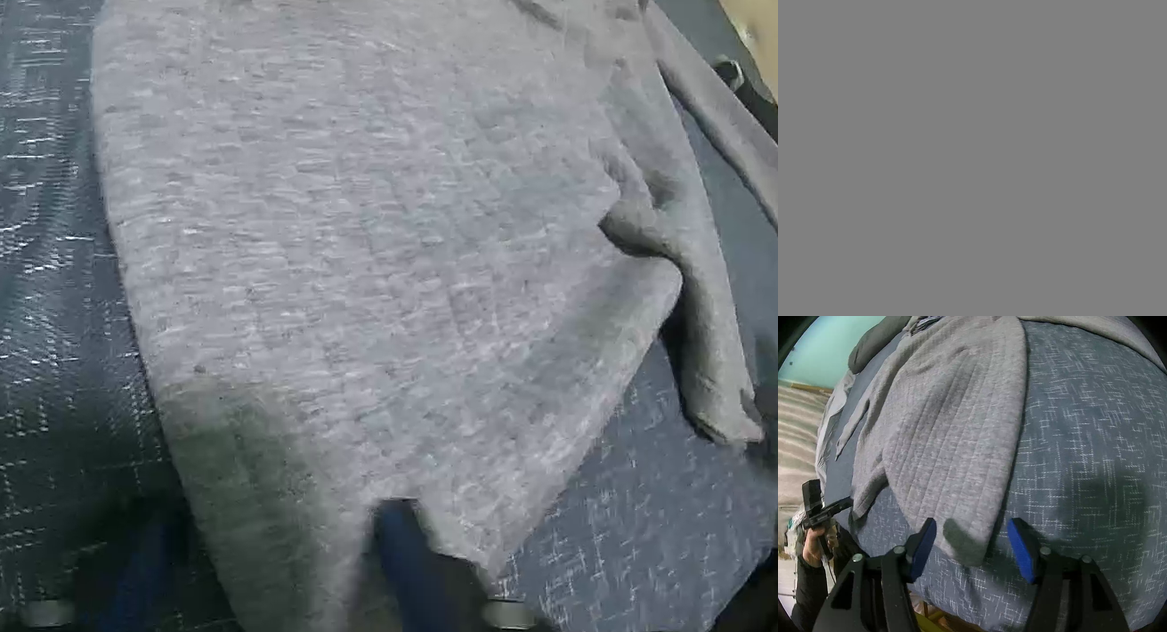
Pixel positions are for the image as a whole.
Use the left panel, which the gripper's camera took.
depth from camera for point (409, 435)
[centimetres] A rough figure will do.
15 cm.

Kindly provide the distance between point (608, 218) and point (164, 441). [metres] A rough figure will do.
0.24 m.

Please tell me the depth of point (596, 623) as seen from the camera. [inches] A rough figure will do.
7 in.

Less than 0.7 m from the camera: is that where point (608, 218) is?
Yes.

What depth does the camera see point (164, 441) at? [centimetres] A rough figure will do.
12 cm.

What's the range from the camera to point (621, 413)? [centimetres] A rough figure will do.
23 cm.

